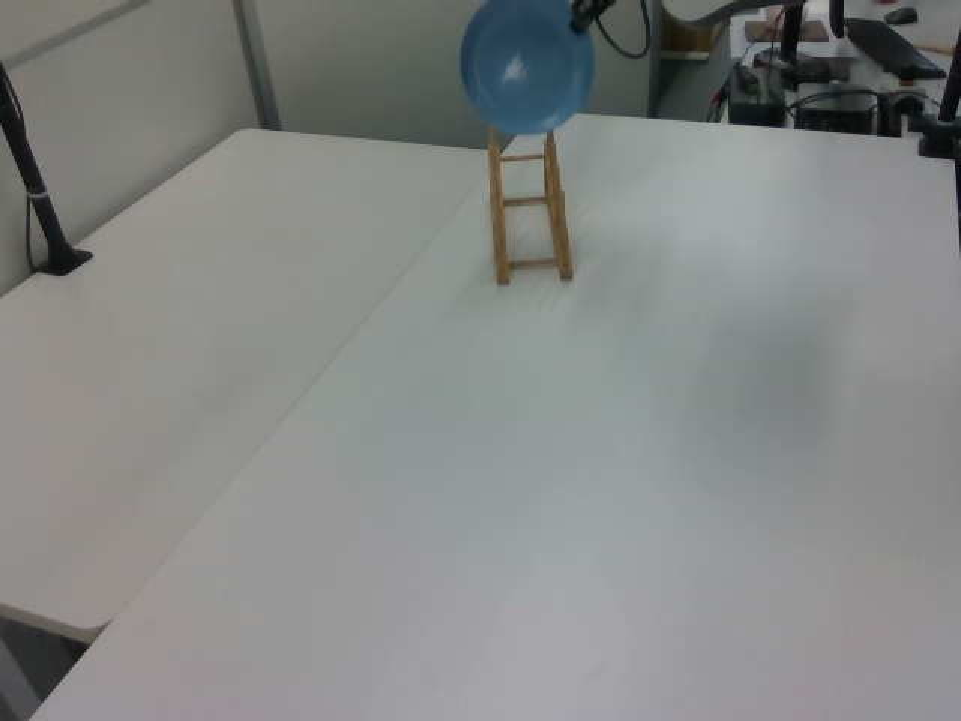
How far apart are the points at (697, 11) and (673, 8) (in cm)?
2.9
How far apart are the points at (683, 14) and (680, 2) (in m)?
0.015
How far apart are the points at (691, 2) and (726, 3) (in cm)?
3.7
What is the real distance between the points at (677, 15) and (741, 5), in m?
0.072
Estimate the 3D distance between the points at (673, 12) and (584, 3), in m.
0.207
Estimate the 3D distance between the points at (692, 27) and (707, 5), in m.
0.047
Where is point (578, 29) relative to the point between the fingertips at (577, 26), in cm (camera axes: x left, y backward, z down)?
0.0, 2.0, 1.1
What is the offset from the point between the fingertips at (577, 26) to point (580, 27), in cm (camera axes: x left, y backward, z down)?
-0.2, 2.1, 1.0
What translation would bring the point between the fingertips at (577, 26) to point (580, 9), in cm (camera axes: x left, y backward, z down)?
0.7, 10.7, 1.7
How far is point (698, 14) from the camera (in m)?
1.015
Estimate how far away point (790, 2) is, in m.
0.961
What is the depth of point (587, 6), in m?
1.207
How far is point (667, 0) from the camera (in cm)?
102.5
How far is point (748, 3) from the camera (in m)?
0.983
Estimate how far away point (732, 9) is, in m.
1.000
